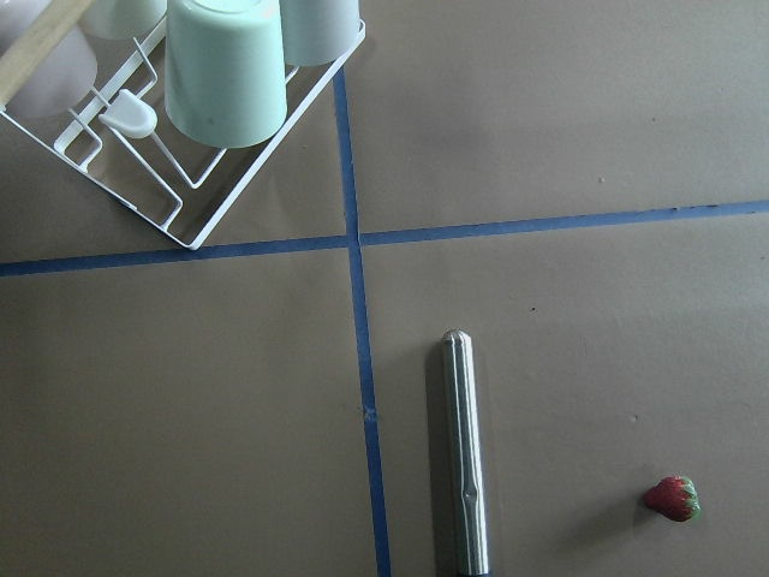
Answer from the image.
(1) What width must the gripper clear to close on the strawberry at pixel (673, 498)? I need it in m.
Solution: 0.032 m
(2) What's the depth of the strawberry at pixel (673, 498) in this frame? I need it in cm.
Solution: 40.4 cm
